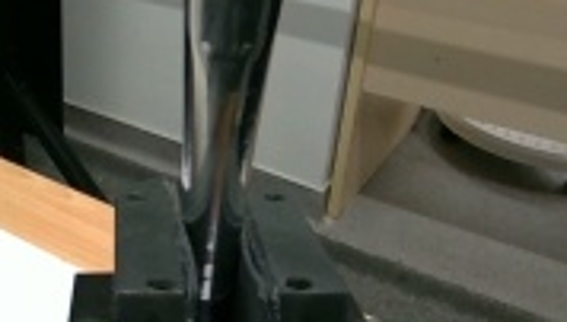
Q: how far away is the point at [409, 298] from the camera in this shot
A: 145 cm
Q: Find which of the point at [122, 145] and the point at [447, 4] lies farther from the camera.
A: the point at [122, 145]
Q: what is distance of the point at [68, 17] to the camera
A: 168 cm
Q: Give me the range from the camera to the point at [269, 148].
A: 161 cm
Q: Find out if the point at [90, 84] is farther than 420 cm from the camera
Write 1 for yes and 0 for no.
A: 0
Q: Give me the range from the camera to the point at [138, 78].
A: 167 cm
